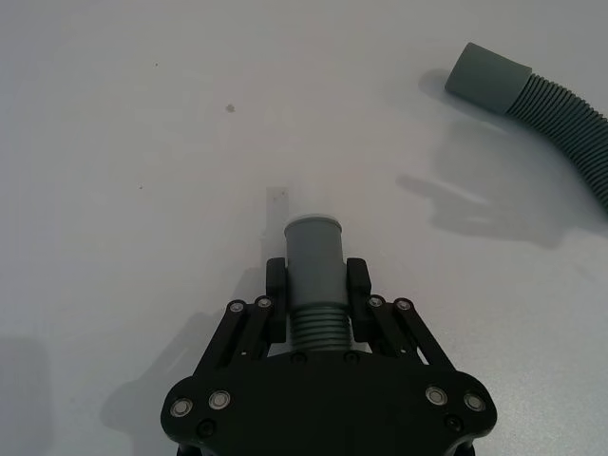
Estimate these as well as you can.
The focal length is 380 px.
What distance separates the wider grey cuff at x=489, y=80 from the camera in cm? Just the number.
21.7

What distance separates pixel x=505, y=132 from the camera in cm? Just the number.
23.7

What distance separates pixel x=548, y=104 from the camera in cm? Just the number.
20.9

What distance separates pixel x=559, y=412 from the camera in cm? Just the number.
16.3

